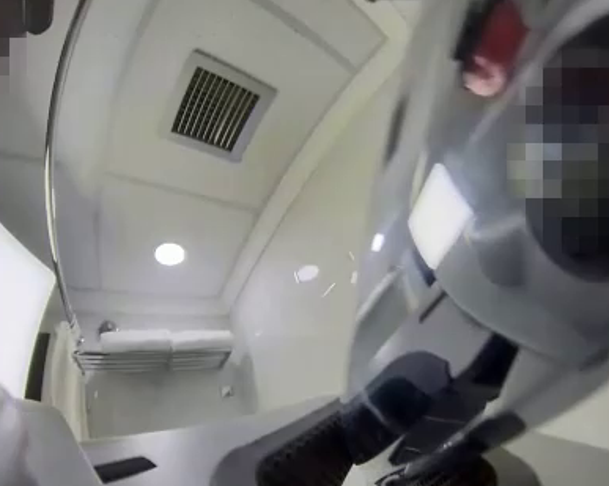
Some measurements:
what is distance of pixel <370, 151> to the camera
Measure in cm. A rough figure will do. 64
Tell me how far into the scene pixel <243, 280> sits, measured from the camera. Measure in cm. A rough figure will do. 118
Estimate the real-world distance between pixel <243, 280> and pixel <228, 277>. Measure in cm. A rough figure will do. 10
